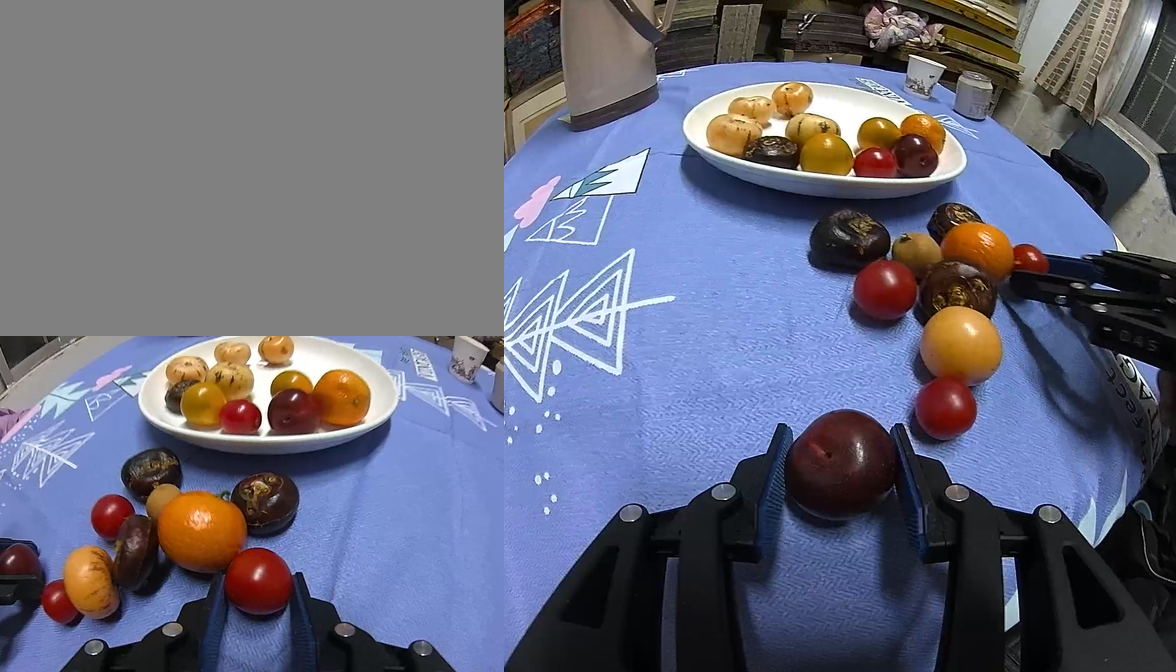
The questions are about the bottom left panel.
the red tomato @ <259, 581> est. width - 3.0 centimetres
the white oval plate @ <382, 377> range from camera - 22.1 centimetres
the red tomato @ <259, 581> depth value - 10.6 centimetres
